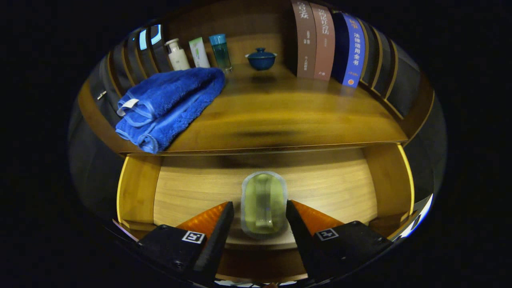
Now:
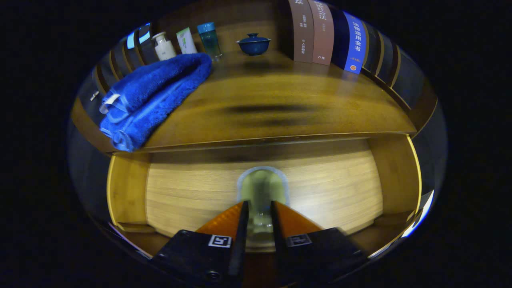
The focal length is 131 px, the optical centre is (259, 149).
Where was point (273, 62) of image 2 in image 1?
[278, 77]
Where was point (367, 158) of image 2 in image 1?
[361, 166]
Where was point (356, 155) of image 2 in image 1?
[351, 163]
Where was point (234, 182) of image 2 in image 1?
[240, 185]
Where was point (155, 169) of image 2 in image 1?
[165, 171]
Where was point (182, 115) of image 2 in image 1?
[200, 125]
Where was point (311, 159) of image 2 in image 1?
[310, 167]
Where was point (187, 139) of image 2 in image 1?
[207, 145]
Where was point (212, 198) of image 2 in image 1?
[220, 199]
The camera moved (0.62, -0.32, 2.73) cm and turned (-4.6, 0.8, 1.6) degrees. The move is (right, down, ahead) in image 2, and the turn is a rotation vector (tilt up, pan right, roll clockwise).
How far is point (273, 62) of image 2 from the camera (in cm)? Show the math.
Same point in image 1: (278, 77)
Lens distortion: too large to triangulate
Depth by eye: about 17.7 cm
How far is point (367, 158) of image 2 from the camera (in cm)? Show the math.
Same point in image 1: (361, 166)
Lens distortion: too large to triangulate
Depth by eye: about 18.4 cm
